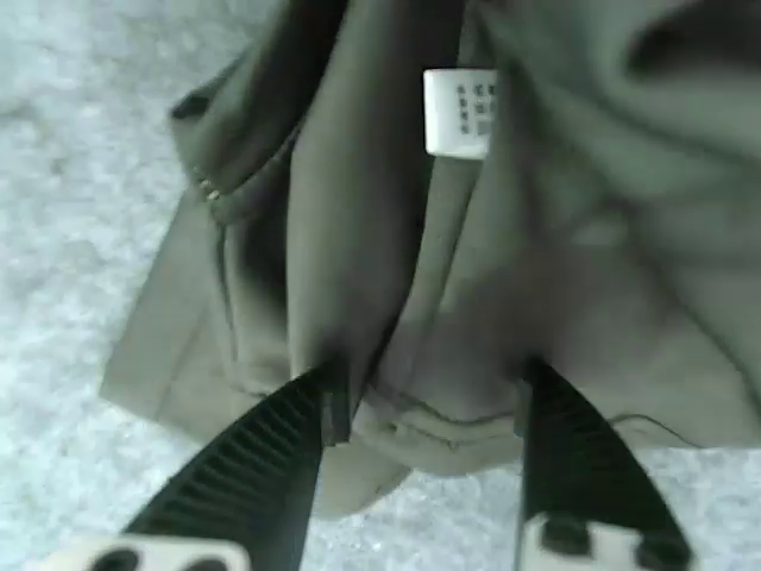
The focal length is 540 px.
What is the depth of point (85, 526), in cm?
19.1
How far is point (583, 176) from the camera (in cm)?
12.8
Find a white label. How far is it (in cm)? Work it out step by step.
Position in the image: (460, 101)
Edges: (459, 69), (459, 157)
Apparent size = 157 - 69 = 88 px
True size: about 1.9 cm
Depth = focal length * true size / apparent size = 540 * 1.9 / 88 = 11.7 cm
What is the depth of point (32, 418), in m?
0.169
